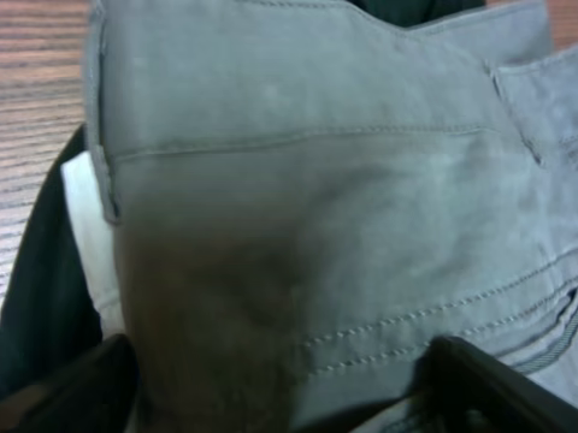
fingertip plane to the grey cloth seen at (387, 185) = 17 millimeters.
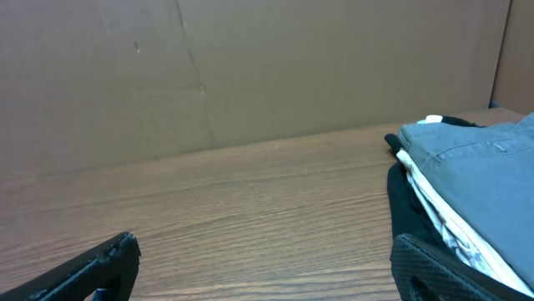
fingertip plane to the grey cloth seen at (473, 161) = 211 millimeters.
